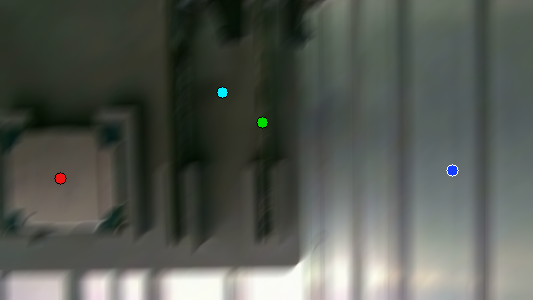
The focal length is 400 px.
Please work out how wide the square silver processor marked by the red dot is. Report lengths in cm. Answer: 3.8 cm
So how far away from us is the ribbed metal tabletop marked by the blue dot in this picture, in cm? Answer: 18.8 cm
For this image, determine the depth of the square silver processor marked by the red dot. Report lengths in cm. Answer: 17.0 cm
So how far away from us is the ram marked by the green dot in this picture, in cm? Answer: 16.7 cm
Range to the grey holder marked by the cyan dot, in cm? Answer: 18.2 cm
